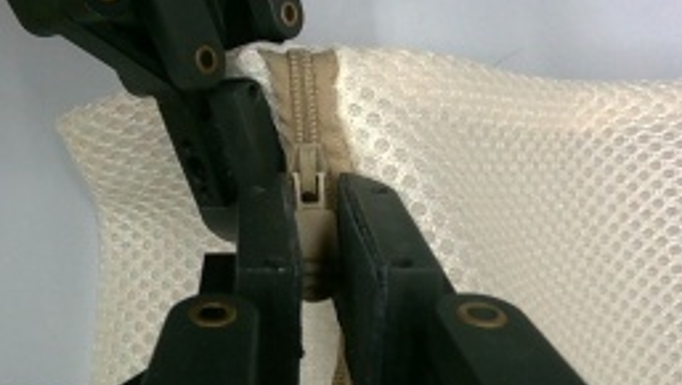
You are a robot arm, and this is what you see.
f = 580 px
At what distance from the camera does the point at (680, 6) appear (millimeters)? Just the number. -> 199
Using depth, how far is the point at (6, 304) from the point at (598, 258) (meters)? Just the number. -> 0.158
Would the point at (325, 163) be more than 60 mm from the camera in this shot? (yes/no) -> yes
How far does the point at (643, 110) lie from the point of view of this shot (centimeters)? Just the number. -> 17.0
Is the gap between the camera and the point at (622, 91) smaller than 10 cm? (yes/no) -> no
